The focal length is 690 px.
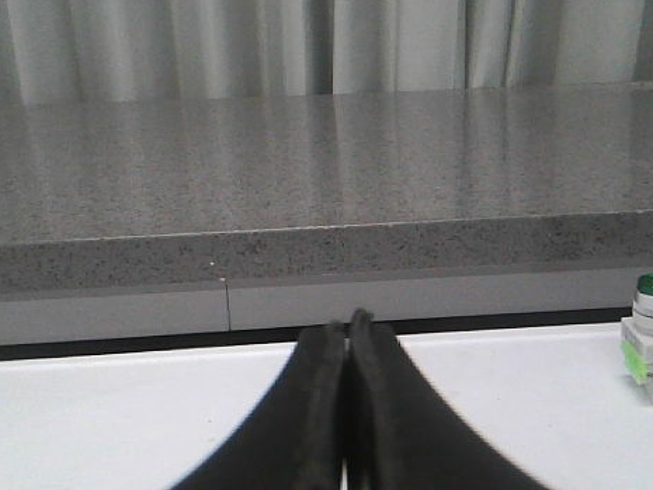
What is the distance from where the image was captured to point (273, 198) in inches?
23.16

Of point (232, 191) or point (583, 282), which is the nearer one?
point (583, 282)

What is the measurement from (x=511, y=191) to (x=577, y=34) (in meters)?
0.715

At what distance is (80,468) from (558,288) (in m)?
0.366

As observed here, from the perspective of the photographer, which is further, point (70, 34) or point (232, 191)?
point (70, 34)

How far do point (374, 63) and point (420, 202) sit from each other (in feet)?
2.092

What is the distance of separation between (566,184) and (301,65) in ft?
2.059

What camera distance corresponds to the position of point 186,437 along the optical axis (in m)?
0.445

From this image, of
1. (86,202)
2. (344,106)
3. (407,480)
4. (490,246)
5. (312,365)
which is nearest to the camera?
(407,480)

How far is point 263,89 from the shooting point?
1.162 m

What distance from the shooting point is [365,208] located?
552mm

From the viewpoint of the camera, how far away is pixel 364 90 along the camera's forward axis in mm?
1144

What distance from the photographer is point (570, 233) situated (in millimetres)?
519

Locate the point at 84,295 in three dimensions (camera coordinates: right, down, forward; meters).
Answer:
(-0.183, 0.038, 0.532)

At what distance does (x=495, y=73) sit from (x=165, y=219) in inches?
29.71

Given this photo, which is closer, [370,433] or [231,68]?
[370,433]

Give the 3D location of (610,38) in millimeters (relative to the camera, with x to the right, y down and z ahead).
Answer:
(481, -350, 1148)

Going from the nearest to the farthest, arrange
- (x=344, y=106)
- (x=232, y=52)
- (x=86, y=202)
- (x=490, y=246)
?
(x=490, y=246) < (x=86, y=202) < (x=344, y=106) < (x=232, y=52)

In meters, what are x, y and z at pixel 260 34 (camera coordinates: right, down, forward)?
(-0.109, -0.348, 1.126)

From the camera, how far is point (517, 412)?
451 millimetres

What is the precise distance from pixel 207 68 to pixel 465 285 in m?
0.730

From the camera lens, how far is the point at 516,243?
521 millimetres

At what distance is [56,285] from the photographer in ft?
1.717
